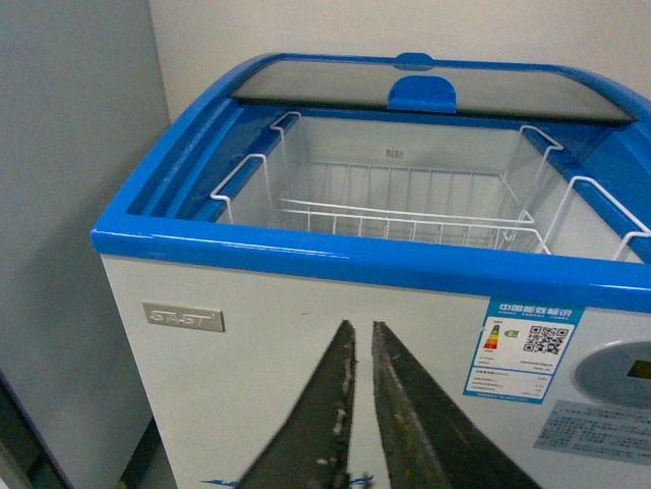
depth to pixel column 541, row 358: 12.1 inches
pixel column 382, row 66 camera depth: 27.1 inches
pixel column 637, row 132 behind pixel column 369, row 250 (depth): 6.1 inches
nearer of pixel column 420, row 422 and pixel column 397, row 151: pixel column 420, row 422
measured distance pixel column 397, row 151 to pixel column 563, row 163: 12.0 inches
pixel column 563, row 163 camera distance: 21.4 inches
